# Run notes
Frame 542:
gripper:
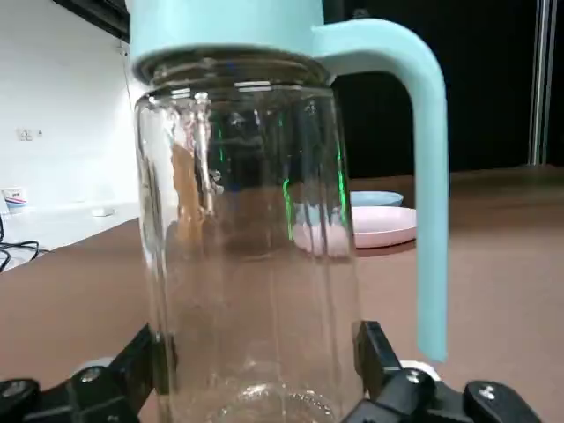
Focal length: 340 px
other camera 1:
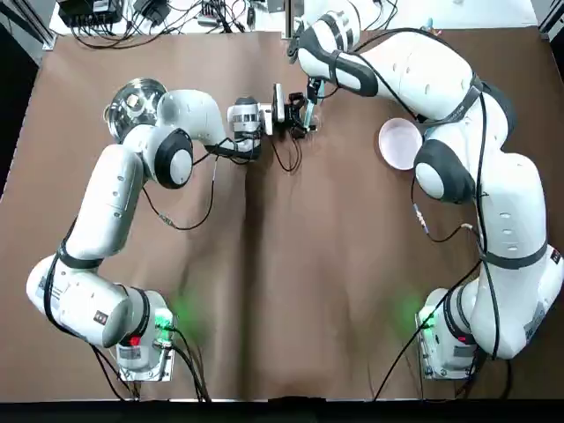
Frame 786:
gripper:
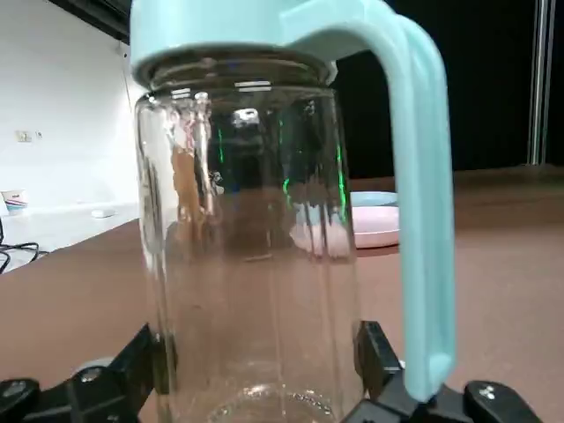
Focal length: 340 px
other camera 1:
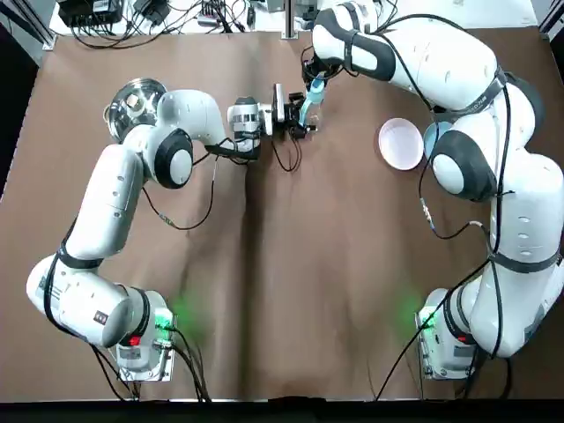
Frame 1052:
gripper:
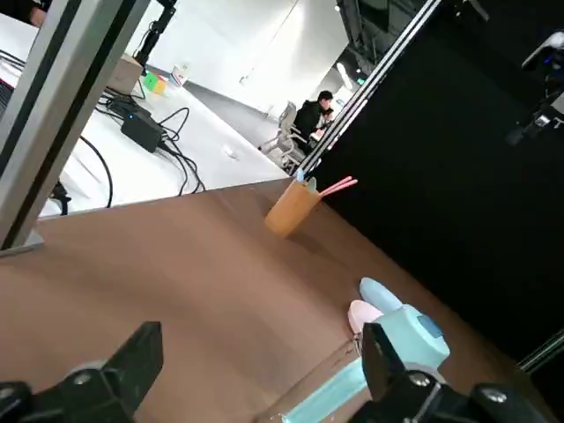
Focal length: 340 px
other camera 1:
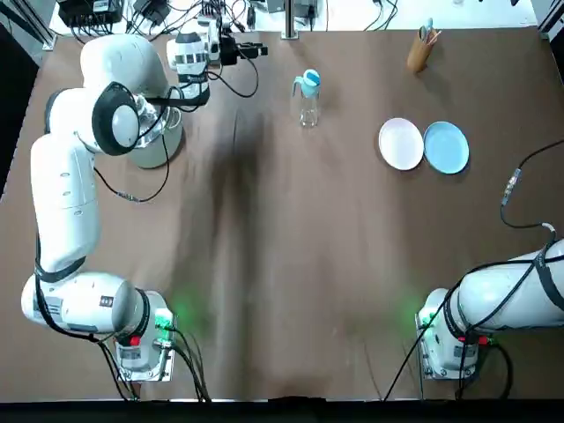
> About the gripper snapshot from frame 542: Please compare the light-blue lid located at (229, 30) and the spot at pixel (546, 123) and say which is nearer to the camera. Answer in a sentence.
Of the light-blue lid located at (229, 30) and the spot at pixel (546, 123), the lower depth value goes to the light-blue lid located at (229, 30).
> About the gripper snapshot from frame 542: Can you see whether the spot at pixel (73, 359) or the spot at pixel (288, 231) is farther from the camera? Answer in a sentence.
Of the pair the spot at pixel (73, 359) and the spot at pixel (288, 231), the one farther out is the spot at pixel (73, 359).
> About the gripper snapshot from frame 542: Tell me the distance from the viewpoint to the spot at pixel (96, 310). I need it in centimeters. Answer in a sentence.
The estimated depth of the spot at pixel (96, 310) from the camera is 31.3 centimetres.
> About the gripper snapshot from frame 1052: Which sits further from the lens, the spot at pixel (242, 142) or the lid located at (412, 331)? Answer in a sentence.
Comparing how far the lid located at (412, 331) and the spot at pixel (242, 142) are from the camera, the farther is the spot at pixel (242, 142).
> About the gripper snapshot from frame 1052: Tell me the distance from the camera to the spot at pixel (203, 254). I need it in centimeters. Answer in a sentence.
The scene depth at the spot at pixel (203, 254) is 55.3 centimetres.
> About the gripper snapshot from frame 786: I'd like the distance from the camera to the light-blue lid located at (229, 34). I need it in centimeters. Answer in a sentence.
The light-blue lid located at (229, 34) is at a depth of 9.4 centimetres.
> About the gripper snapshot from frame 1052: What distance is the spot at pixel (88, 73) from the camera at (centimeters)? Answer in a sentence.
The spot at pixel (88, 73) appears at a camera distance of 26.1 centimetres.
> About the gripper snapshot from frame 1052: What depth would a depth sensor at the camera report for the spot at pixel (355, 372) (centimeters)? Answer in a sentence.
From the lens, the spot at pixel (355, 372) is about 26.1 centimetres away.
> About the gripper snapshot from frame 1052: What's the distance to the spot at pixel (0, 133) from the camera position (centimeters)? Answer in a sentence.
The spot at pixel (0, 133) lies at roughly 27.1 centimetres from the camera.
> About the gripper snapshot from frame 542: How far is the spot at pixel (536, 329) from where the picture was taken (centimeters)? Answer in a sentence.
Looking through the camera, the spot at pixel (536, 329) is about 22.0 centimetres away.
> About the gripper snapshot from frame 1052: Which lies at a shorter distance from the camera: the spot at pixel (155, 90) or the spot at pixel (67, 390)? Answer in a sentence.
Of the spot at pixel (155, 90) and the spot at pixel (67, 390), nearest the camera position is the spot at pixel (67, 390).
